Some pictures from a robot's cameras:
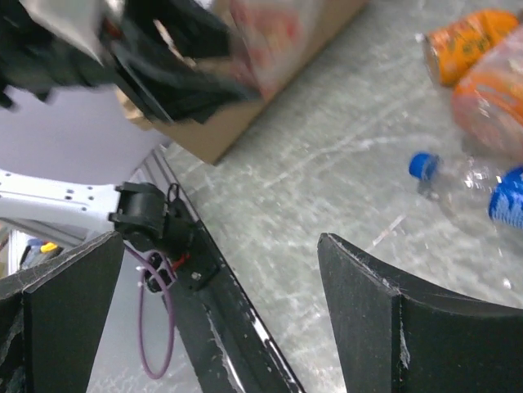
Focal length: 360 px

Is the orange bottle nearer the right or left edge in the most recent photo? right
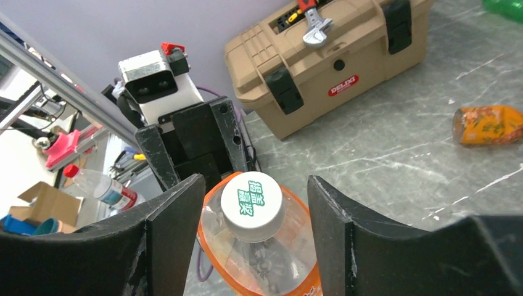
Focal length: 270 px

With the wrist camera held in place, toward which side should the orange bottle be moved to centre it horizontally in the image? left
